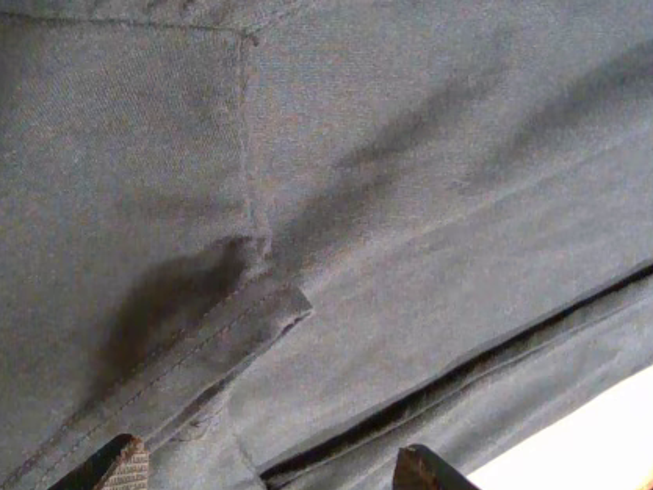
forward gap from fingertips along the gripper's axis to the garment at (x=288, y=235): 8.1 cm.
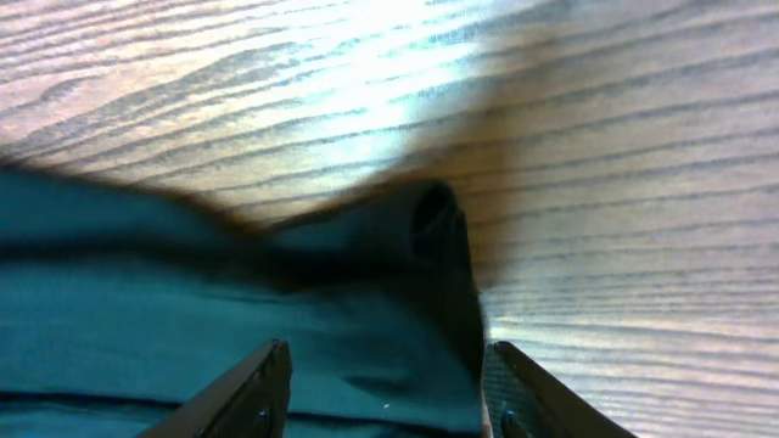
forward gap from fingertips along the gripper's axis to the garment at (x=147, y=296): 9.7 cm.
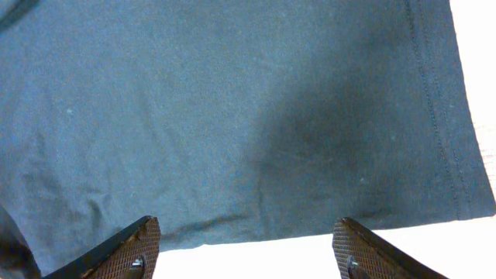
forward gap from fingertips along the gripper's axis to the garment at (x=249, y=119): 10.8 cm.
